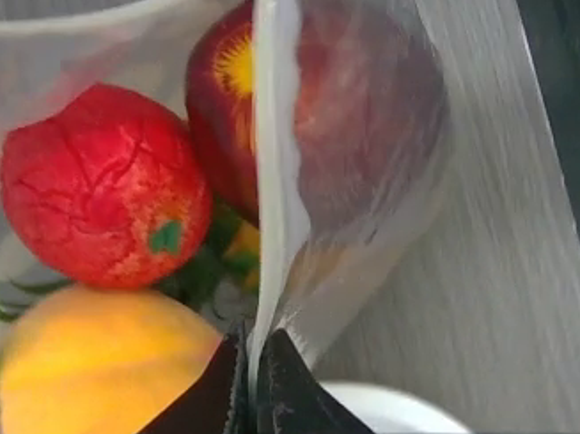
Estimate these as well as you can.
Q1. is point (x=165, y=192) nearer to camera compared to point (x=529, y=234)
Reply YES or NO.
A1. YES

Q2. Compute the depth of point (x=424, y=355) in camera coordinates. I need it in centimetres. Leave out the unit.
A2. 35.6

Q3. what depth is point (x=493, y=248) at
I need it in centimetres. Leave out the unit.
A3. 35.3

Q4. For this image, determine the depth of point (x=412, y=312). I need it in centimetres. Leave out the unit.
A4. 35.9

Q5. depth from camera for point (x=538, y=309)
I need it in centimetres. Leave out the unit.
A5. 34.6

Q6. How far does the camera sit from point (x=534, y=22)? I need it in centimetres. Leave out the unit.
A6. 36.8

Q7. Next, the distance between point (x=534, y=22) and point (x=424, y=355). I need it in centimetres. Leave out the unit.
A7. 18.2

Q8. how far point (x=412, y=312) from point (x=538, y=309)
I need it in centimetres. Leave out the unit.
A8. 6.2

